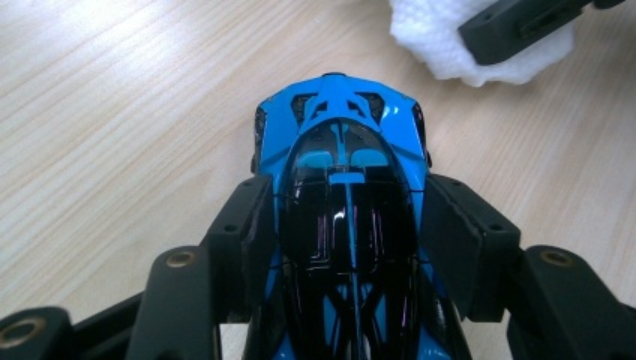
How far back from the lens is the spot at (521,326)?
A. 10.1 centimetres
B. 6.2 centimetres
B
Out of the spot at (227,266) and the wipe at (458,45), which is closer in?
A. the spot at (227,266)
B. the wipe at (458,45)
A
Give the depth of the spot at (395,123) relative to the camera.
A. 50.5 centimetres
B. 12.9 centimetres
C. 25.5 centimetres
B
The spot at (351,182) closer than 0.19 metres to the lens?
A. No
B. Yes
B
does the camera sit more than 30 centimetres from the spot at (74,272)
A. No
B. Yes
A
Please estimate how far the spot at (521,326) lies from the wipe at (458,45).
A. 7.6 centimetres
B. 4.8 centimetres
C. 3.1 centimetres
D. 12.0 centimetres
D
